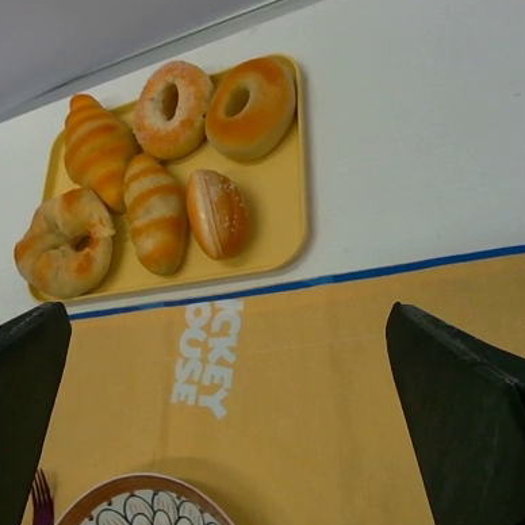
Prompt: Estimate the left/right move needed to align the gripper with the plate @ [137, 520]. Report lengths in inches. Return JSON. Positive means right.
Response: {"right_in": -2.6}

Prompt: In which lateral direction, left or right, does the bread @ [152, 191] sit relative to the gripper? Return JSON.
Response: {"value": "left"}

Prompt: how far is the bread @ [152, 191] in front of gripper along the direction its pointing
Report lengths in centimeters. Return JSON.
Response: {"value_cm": 26.8}

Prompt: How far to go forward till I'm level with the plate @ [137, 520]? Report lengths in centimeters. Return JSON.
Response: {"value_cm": 1.9}

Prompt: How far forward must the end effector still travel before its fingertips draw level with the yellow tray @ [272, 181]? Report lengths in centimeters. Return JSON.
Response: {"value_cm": 26.3}

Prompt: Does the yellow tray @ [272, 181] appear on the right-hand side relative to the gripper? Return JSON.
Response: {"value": true}

